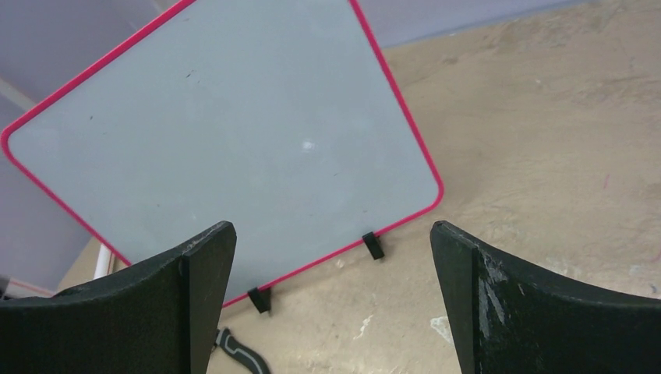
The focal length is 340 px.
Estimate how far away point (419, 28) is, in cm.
59.7
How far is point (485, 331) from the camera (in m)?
0.101
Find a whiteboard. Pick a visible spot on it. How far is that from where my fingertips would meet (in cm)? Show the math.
Where the fingertips would meet: at (332, 251), depth ≈ 14.8 cm
Whiteboard: at (235, 121), depth ≈ 30.6 cm
Ahead = object depth - fingertip depth = 30.6 - 14.8 = 15.8 cm
Right of the fingertips ≈ -9.0 cm
Down from the fingertips ≈ -9.0 cm
Total distance = √(ahead² + right² + down²) = √(15.8² + (-9.0)² + (-9.0)²) = 20.3 cm
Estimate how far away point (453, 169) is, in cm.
39.9
